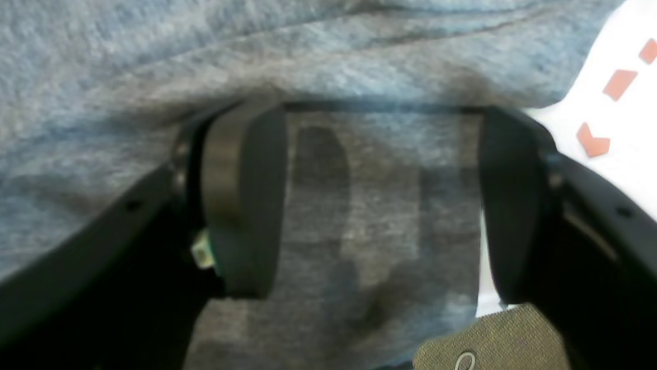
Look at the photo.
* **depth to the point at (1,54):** 6.0 inches.
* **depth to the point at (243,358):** 6.4 inches.
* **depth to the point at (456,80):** 5.1 inches.
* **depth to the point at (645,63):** 5.0 inches.
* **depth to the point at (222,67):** 5.6 inches.
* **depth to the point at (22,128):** 6.1 inches.
